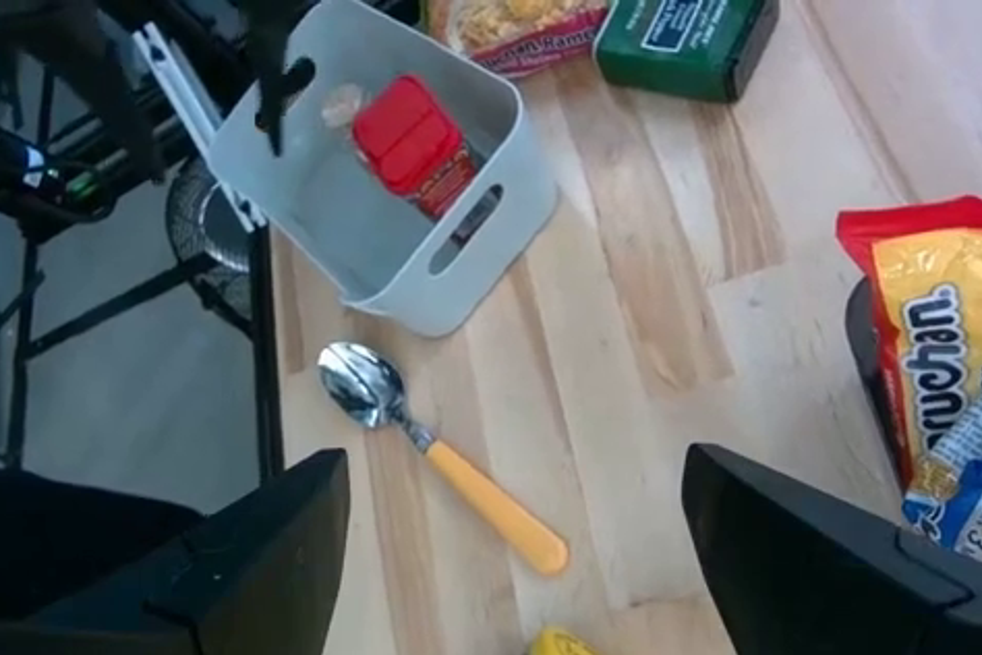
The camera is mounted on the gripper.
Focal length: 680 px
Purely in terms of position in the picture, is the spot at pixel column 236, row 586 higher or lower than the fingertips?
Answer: Lower
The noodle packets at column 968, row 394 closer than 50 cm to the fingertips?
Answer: Yes
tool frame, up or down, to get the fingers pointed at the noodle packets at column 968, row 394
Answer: Down
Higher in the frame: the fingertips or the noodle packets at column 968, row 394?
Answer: The noodle packets at column 968, row 394
